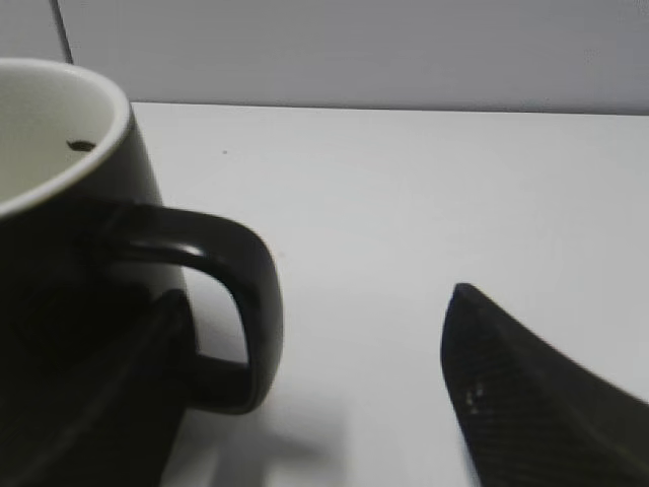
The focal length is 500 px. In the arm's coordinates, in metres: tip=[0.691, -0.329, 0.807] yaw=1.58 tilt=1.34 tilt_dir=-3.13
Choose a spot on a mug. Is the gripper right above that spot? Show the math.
Mug: pixel (61, 233)
Where the gripper would land: (320, 412)
Gap right in the image ≈ -0.045 m
Gap up in the image ≈ -0.013 m, ignoring height (the point only appears above the landing spot because of the viewpoint)
Image right, in the arm's axes = (cos(yaw), sin(yaw)) = (cos(1.58), sin(1.58)) = (-0.009, 1.000)
Image up, in the arm's axes = (-sin(yaw), cos(yaw)) = (-1.000, -0.009)
Move = gap right × image right + gap up × image up = -0.045 × (-0.009, 1.000) + (-0.013) × (-1.000, -0.009) = (0.013, -0.045) m
New position = tip + move = (0.691, -0.329) + (0.013, -0.045) = (0.704, -0.374) m
Distance to move = √(0.013² + (-0.045)²) = 0.047 m
Lined up (within 0.02 m)? 0.047 ≥ 0.02, so no
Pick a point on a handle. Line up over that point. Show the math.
Handle: pixel (244, 305)
Where the gripper would land: (320, 412)
Gap right in the image ≈ -0.015 m
Gap up in the image ≈ -0.015 m, ignoring height (the point only appears above the landing spot because of the viewpoint)
Image right, in the arm's axes = (cos(yaw), sin(yaw)) = (cos(1.58), sin(1.58)) = (-0.009, 1.000)
Image up, in the arm's axes = (-sin(yaw), cos(yaw)) = (-1.000, -0.009)
Move = gap right × image right + gap up × image up = -0.015 × (-0.009, 1.000) + (-0.015) × (-1.000, -0.009) = (0.015, -0.015) m
New position = tip + move = (0.691, -0.329) + (0.015, -0.015) = (0.706, -0.344) m
Distance to move = √(0.015² + (-0.015)²) = 0.021 m
Lined up before moving (within 0.02 m)? 0.021 ≥ 0.02, so no
